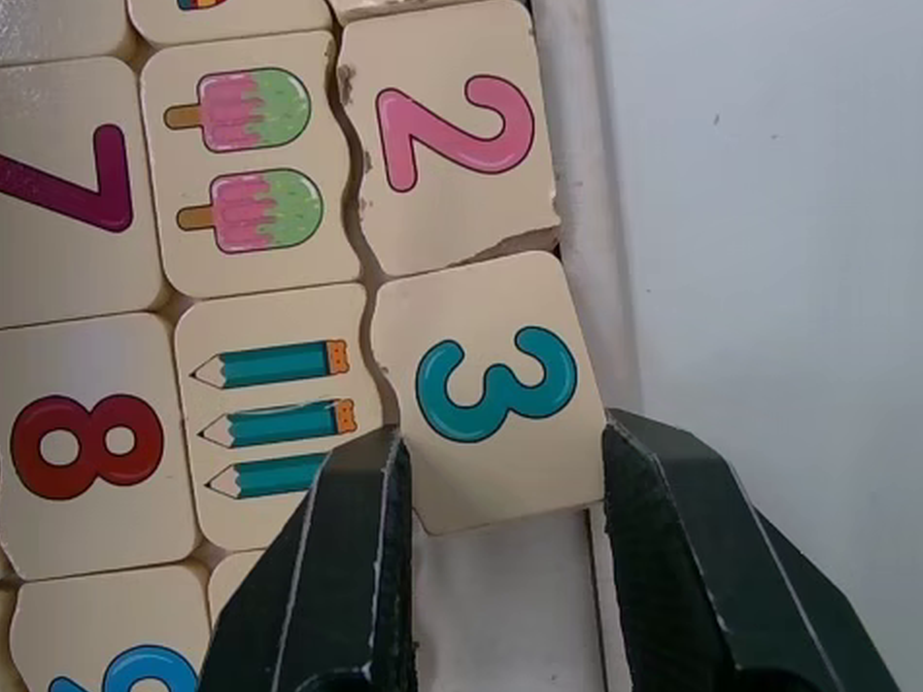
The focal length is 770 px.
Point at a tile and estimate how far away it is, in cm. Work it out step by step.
Pixel: (74, 397)
Endpoints: (67, 322), (101, 571)
Apparent size = √((101 − 67)² + (571 − 322)²) = 251 px
Actual size ≈ 3.6 cm
Distance = focal length × actual size / apparent size = 770 × 3.6 / 251 = 11.0 cm
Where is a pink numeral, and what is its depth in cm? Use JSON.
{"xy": [409, 125], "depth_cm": 10.8}
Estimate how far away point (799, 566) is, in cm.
6.8
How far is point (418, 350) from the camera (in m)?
0.10
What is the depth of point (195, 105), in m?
0.11
